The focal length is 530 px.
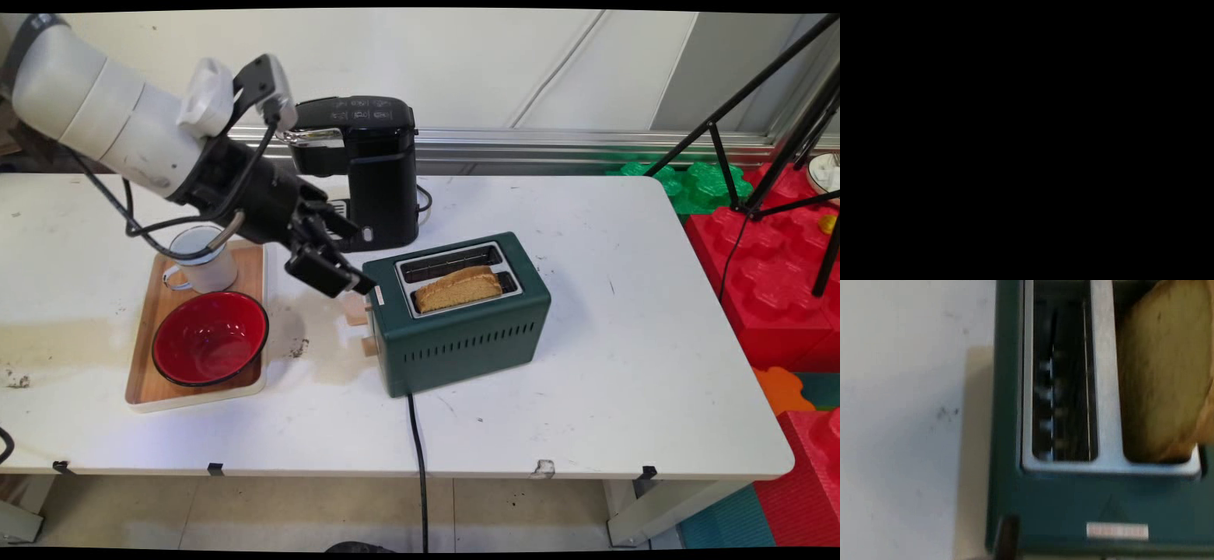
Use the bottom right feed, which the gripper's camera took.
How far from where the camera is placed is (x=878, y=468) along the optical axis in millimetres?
443

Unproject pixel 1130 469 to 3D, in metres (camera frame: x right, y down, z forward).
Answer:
(0.053, 0.026, 0.272)

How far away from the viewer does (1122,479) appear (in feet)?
0.89

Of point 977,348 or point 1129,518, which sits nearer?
point 1129,518

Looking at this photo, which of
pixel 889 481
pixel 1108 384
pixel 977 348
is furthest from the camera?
pixel 977 348

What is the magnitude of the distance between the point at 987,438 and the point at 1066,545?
20.9 centimetres

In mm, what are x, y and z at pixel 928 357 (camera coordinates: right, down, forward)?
(-90, -57, 491)

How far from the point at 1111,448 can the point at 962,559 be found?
18.7 centimetres

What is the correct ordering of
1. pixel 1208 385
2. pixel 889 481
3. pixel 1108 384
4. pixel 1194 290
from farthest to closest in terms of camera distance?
1. pixel 889 481
2. pixel 1108 384
3. pixel 1194 290
4. pixel 1208 385

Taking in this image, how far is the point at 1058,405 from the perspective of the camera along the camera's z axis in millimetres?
383

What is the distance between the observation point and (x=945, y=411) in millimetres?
467

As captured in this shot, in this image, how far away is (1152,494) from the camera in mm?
268

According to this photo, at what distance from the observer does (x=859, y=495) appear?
1.420 feet

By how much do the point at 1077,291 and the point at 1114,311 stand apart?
3.8cm

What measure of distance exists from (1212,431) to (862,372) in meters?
0.34

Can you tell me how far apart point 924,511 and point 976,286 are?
0.23m

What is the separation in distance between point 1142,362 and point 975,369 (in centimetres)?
20.8

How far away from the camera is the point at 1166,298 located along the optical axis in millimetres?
291

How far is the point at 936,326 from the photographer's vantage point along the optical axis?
505 millimetres

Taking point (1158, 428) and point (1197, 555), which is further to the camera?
point (1158, 428)

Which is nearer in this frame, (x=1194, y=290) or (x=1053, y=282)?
(x=1194, y=290)

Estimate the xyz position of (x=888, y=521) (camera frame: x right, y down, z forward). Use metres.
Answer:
(-0.109, 0.081, 0.424)

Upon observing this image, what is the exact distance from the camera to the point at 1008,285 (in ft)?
1.07
